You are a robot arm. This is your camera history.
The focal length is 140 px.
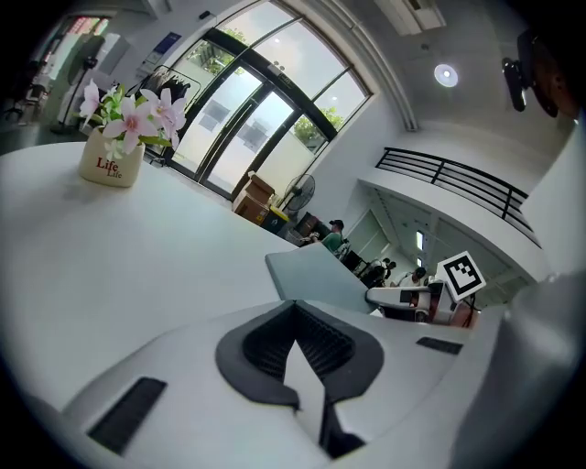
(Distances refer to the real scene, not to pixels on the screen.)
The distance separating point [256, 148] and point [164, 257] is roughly 282 cm.
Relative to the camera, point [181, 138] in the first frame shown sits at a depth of 173 cm.
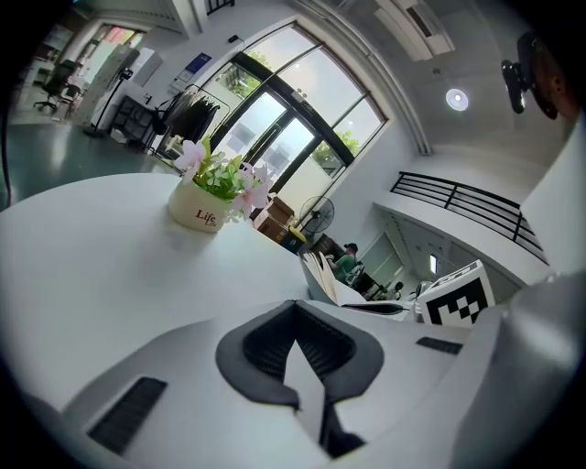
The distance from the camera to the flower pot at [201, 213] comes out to 22 cm.
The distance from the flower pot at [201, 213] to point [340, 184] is 305 cm.
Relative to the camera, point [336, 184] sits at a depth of 290 cm.
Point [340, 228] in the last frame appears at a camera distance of 327 cm.
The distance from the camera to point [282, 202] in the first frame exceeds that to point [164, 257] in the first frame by 295 cm.
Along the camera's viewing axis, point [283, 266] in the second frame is 41 cm out.
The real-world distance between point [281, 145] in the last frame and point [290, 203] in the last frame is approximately 122 cm.
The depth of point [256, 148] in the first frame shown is 235 cm.
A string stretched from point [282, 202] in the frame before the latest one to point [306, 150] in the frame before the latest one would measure 126 cm.
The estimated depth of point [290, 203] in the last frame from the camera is 302 cm.
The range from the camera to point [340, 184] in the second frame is 283 cm.
